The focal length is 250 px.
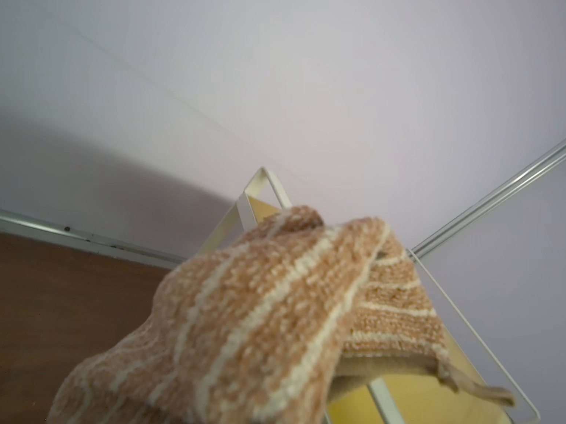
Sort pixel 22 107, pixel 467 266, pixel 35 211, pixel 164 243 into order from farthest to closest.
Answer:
pixel 467 266 > pixel 164 243 > pixel 35 211 > pixel 22 107

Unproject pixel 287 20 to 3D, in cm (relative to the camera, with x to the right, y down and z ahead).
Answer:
(0.4, -23.1, 32.6)

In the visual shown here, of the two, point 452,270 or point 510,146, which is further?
point 452,270

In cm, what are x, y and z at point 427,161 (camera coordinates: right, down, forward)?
(31.7, -10.4, 57.0)

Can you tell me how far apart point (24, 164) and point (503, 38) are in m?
0.746

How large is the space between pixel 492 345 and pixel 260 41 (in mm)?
811

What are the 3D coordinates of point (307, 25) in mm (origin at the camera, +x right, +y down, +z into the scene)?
(32, -231, 337)

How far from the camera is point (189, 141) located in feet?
1.230

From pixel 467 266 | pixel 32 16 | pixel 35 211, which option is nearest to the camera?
pixel 32 16

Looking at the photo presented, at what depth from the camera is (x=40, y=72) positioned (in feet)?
0.890

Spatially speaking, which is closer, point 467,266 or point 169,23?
point 169,23

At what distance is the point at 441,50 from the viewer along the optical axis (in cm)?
41.2

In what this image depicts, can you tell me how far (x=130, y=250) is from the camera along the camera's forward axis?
45.9cm

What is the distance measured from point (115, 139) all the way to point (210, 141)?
13.2 cm

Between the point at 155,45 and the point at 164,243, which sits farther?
the point at 164,243

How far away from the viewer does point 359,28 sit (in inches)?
14.12

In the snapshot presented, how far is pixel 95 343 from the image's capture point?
1.090ft

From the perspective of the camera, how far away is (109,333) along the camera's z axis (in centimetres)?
35.1

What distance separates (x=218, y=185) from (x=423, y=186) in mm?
492

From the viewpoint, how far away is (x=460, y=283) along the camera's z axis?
2.333ft

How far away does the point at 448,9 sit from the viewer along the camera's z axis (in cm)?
37.6

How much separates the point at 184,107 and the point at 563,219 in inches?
33.67

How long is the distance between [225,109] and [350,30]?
202 mm
